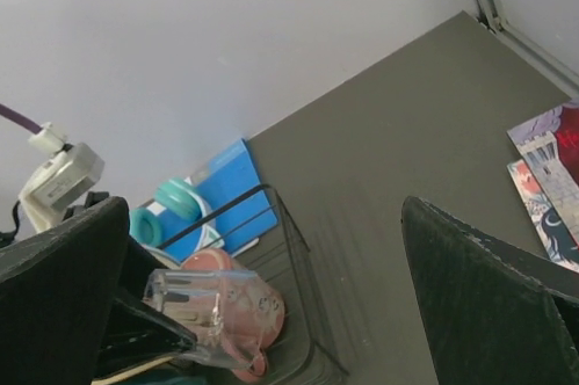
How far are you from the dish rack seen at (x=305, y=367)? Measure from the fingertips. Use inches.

Estimated at 17 in.

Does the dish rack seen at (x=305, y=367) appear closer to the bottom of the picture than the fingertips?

Yes.

